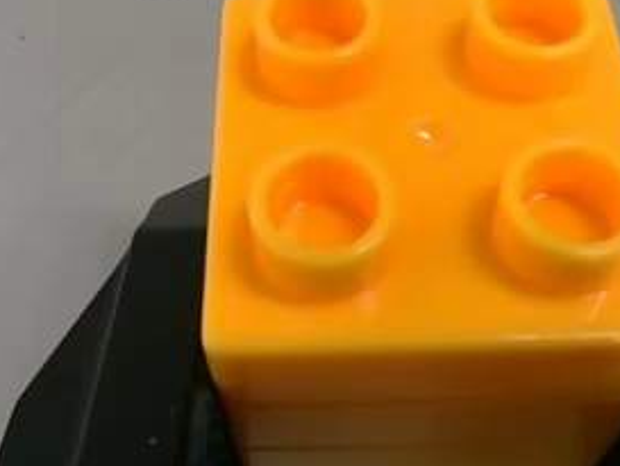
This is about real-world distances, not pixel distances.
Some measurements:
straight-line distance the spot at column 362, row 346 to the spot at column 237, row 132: 0.02 m
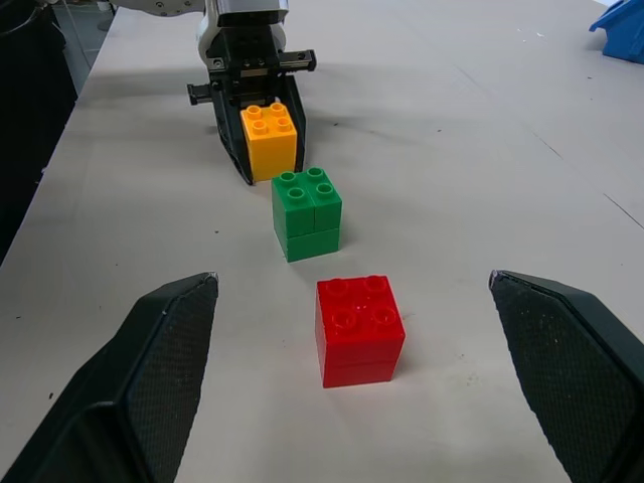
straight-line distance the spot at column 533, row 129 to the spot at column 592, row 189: 0.08 m
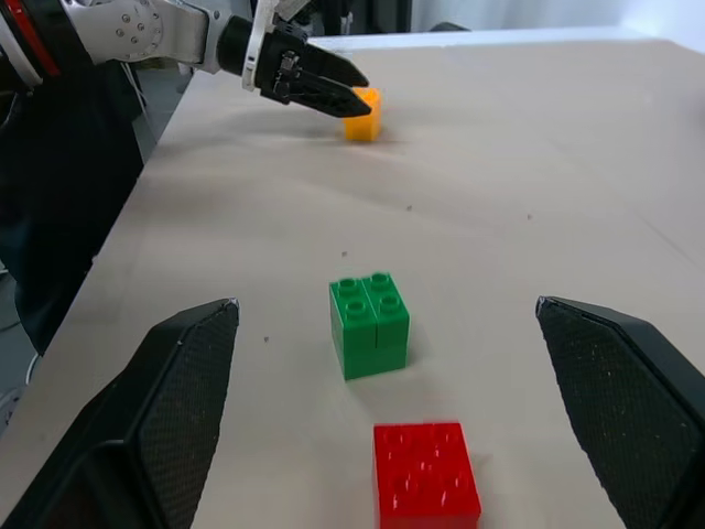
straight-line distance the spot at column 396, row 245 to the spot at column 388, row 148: 0.14 m
